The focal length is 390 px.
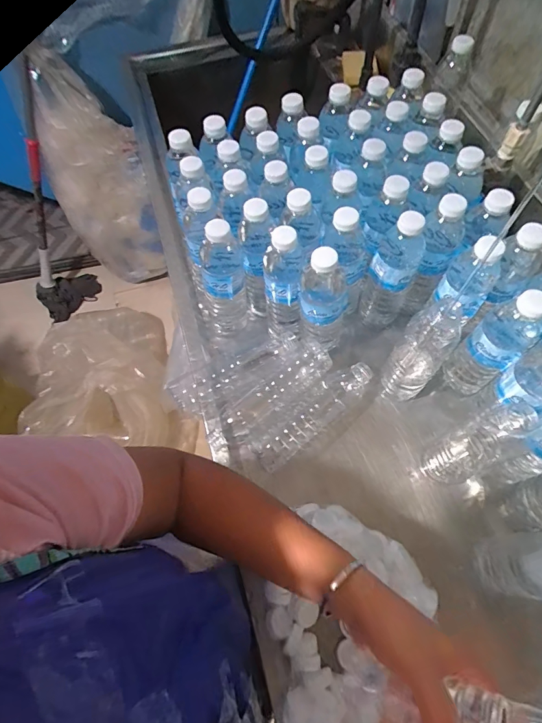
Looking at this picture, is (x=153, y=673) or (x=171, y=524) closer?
(x=153, y=673)

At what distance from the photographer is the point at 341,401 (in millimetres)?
578

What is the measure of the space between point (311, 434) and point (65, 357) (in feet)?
3.76

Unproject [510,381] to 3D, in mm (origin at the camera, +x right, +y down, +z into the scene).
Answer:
(279, 24, 460)

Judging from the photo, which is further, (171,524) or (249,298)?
(249,298)

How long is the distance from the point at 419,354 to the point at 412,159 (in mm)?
289

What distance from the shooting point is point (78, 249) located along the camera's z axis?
1827mm

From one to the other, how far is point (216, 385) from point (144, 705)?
400mm

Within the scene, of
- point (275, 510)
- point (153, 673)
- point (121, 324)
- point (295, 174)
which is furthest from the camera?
point (121, 324)

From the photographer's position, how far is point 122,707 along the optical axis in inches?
8.45

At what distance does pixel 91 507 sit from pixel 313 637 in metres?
0.33

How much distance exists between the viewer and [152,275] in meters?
1.77

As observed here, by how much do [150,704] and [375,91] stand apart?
76.4cm

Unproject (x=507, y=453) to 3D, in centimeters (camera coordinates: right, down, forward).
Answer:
(31.8, 12.4, 53.1)

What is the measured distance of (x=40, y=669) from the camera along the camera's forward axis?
18.9 cm

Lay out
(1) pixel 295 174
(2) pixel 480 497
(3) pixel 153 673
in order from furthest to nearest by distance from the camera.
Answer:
1. (1) pixel 295 174
2. (2) pixel 480 497
3. (3) pixel 153 673

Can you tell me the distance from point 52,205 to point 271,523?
2.05m

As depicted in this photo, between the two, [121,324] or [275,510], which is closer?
[275,510]

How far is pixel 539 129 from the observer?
68.3cm

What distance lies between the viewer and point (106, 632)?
0.746 ft

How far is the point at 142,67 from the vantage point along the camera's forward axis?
109.6 centimetres

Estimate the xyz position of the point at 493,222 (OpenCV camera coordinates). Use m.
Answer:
(0.291, -0.183, 0.517)

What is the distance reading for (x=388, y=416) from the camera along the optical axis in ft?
1.94
